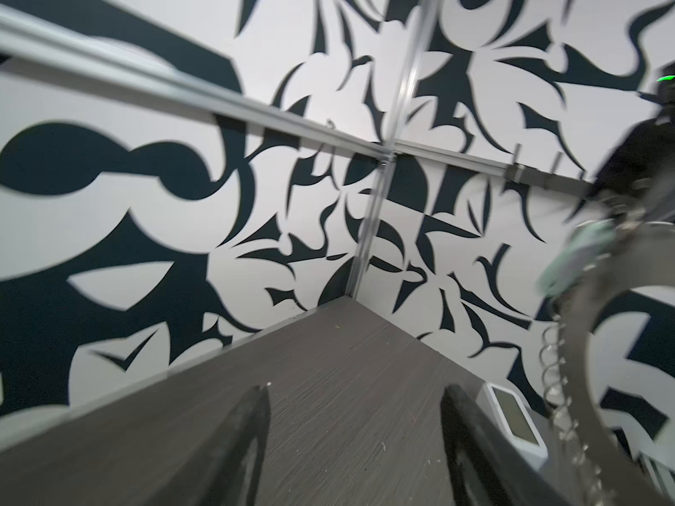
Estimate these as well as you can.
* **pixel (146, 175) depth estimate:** 0.39 m
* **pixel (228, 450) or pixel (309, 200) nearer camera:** pixel (228, 450)
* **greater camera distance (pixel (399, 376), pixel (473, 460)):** pixel (399, 376)
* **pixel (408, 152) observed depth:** 0.75 m
